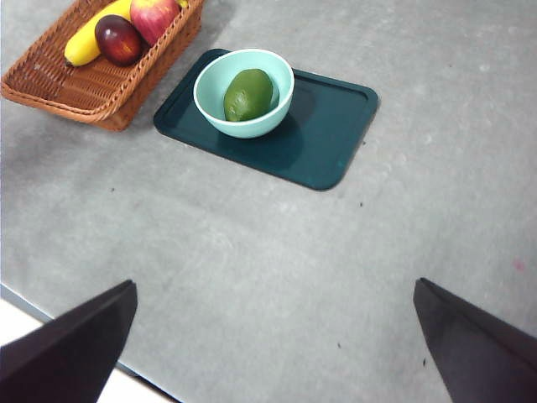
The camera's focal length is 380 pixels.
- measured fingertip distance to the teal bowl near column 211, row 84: 390 millimeters.
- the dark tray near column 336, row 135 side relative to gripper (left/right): Right.
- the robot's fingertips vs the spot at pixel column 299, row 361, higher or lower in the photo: Higher.
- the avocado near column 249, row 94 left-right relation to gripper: Left.
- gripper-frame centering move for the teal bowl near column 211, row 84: Left by 78 millimeters and up by 37 millimeters.
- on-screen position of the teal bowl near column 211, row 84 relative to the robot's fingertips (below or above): Above.
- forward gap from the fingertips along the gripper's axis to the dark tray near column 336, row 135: 353 millimeters.
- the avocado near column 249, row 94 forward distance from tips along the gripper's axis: 353 millimeters.
